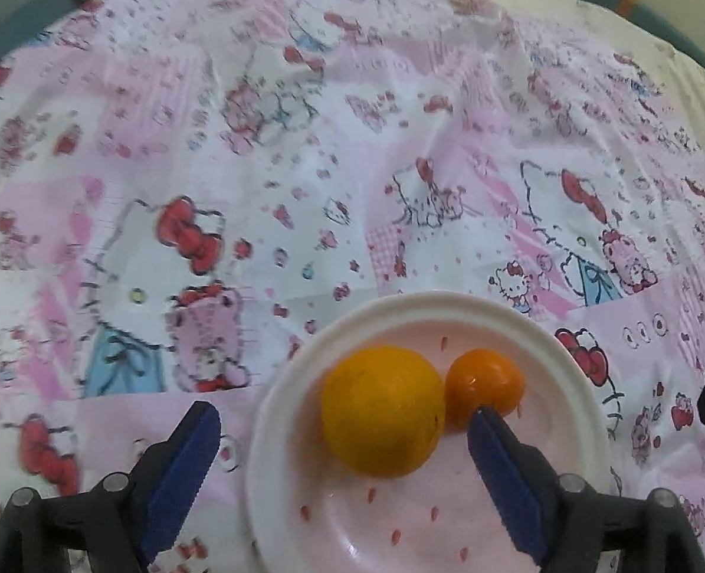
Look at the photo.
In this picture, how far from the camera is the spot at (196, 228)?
~20.9cm
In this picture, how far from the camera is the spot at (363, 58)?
~32.0cm
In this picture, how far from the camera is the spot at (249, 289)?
~19.5cm
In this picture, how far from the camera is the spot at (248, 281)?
~19.6cm
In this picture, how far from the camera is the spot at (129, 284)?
~18.3cm
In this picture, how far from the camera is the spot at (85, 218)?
~19.9cm
